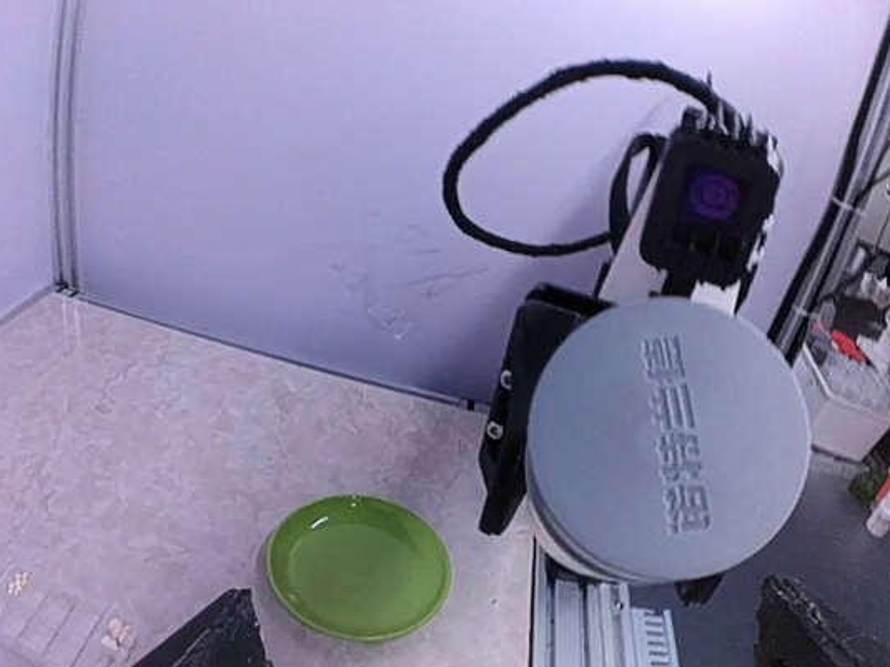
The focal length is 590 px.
[INFO] Wrist camera up/down from the gripper axis toward the gray cap near <669, 439>: up
[INFO] the gray cap near <669, 439> lateral offset from jaws (centimetres; count left as positive): -2.6
[INFO] the gray cap near <669, 439> offset from the jaw tips along pointing direction (centimetres): 1.3
